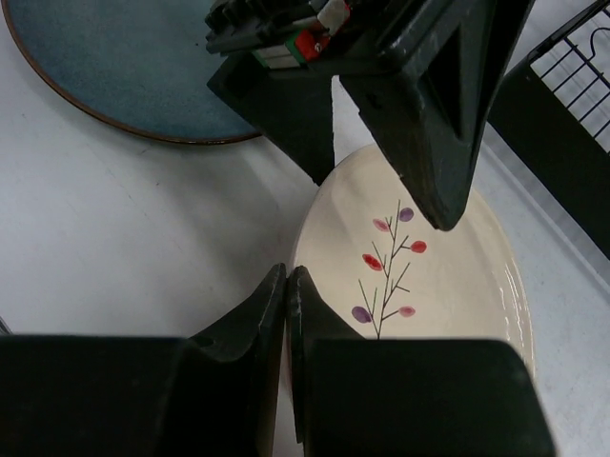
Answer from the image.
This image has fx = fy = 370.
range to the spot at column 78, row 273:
21.0 centimeters
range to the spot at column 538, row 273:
29.0 centimeters
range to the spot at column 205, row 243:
23.3 centimeters
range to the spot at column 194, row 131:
22.7 centimeters
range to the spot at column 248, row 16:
12.2 centimeters
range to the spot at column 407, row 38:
8.1 centimeters
